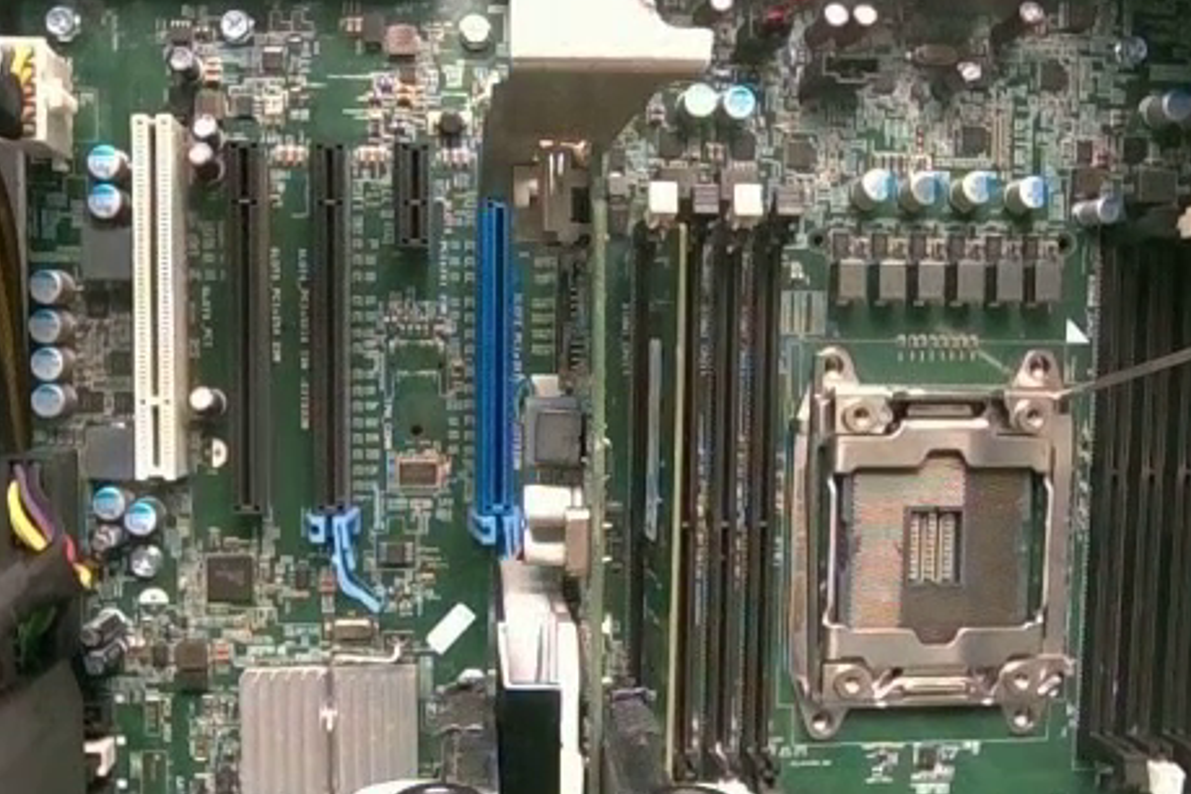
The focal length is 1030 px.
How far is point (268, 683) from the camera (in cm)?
25.4
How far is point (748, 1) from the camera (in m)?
0.254
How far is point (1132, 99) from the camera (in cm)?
26.5
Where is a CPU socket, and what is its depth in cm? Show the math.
Location: (930, 491)
Edges: (931, 387), (931, 704)
Size in the image = 704 - 387 = 317 px
True size ~ 8.3 cm
Depth = focal length * true size / size in the image = 1030 * 8.3 / 317 = 27.0 cm
